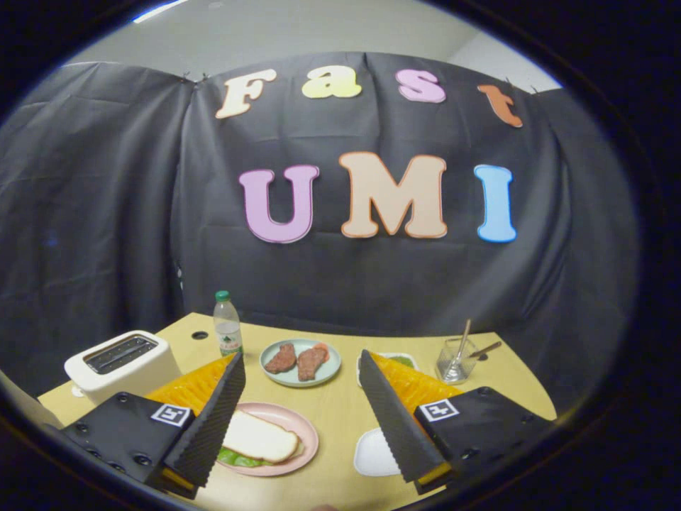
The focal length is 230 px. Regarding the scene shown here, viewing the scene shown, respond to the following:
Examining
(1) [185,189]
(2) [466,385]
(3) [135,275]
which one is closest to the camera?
(2) [466,385]

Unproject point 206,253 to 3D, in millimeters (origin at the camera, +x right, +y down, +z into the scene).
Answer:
(-556, -13, 856)

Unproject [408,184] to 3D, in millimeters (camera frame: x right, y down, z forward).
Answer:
(244, -279, 753)

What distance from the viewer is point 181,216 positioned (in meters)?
0.794

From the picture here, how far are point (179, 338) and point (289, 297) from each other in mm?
450

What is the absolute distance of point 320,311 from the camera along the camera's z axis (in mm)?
862

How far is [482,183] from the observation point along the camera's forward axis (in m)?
0.716

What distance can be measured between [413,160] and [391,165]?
88 mm

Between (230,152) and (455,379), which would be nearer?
(455,379)

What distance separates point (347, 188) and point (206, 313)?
842 millimetres

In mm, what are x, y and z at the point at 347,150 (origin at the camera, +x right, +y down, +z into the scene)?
(36, -427, 754)

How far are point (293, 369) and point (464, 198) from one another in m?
0.837

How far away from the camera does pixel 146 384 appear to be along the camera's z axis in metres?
0.224

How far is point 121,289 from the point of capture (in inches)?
22.36

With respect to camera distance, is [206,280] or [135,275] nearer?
[135,275]

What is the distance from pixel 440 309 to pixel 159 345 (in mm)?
872

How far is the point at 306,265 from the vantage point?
841mm

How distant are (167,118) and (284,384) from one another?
1242mm

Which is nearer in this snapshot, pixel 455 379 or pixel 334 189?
pixel 455 379

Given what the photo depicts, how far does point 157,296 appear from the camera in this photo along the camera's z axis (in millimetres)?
727

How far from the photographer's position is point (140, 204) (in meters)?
0.627

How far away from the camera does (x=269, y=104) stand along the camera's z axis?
745mm

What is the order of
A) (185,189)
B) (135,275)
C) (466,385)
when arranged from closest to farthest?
1. (466,385)
2. (135,275)
3. (185,189)
